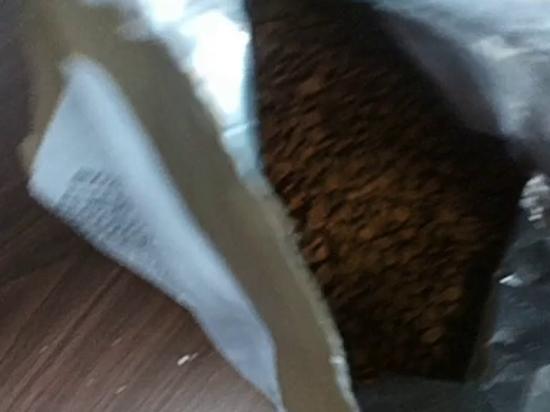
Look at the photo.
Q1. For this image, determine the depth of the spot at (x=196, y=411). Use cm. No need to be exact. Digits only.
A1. 25

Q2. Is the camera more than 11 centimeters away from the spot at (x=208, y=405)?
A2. Yes.

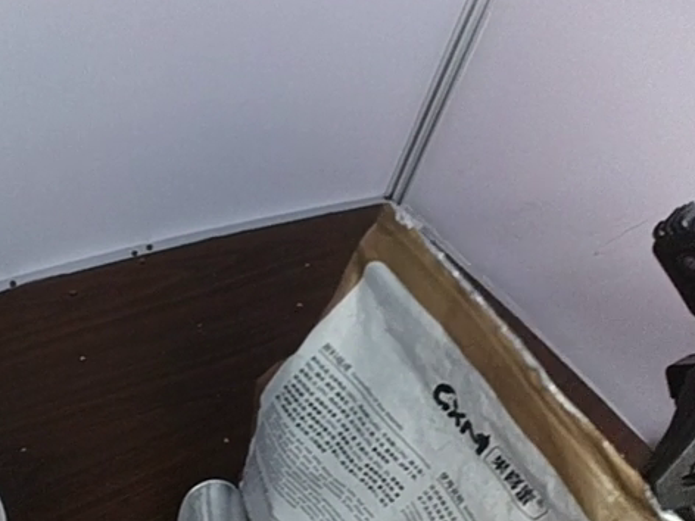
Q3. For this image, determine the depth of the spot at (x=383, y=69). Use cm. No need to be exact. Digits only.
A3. 75

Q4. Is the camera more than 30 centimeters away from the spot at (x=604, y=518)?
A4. No.

